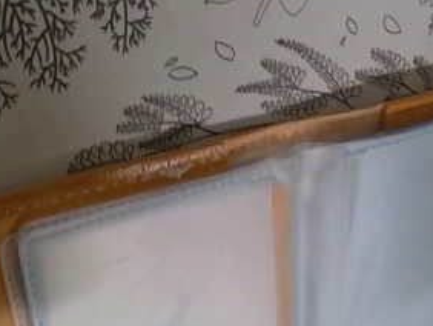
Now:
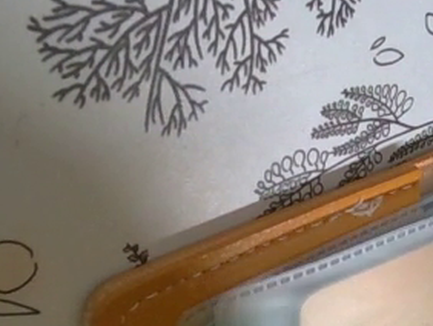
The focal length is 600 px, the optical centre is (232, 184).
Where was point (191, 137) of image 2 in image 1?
[5, 121]
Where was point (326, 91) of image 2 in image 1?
[126, 96]
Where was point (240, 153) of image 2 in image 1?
[50, 138]
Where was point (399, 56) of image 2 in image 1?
[193, 73]
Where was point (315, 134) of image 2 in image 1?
[119, 129]
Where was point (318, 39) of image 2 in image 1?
[114, 54]
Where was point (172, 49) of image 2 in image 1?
out of view
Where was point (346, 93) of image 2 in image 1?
[145, 99]
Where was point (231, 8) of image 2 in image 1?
[34, 26]
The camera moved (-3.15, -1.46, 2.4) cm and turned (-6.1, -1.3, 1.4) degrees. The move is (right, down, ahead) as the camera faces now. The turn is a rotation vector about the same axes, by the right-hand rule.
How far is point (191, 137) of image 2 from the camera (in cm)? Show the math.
Same point in image 1: (5, 121)
Lens distortion: small
With the camera's turn undone = (5, 121) rotated by (6.1, 1.3, -1.4) degrees = (15, 62)
Shift in x = 15 - 191 = -176 px
Pixels from centre = 15 - 232 = -217 px
Depth = (focal length × move right - pixels from centre × move ahead) / shift = (600 × (-3.15) - (-217) × 2.4) / (-176) = (-1890 - (-520.8)) / (-176) = -1369.2 / (-176) = 7.8 cm
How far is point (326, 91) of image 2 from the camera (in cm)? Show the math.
Same point in image 1: (126, 96)
Lens distortion: small
With the camera's turn undone = (126, 96) rotated by (6.1, 1.3, -1.4) degrees = (135, 32)
Shift in x = 135 - 326 = -191 px
Pixels from centre = 135 - 232 = -97 px
Depth = (focal length × move right - pixels from centre × move ahead) / shift = (600 × (-3.15) - (-97) × 2.4) / (-191) = (-1890 - (-232.8)) / (-191) = -1657.2 / (-191) = 8.7 cm
